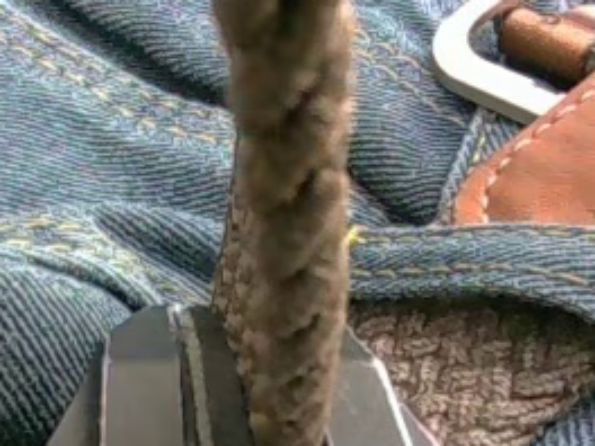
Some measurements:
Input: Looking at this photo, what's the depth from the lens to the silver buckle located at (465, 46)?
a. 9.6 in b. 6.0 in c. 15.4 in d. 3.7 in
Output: b
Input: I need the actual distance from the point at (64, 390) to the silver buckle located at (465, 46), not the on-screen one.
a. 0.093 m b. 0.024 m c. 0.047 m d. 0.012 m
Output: a
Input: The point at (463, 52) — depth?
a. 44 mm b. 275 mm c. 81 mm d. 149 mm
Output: d
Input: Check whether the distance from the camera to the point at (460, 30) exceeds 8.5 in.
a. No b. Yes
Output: a
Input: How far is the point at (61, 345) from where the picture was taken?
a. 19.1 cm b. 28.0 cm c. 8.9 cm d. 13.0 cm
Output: c
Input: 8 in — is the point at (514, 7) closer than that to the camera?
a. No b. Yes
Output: b
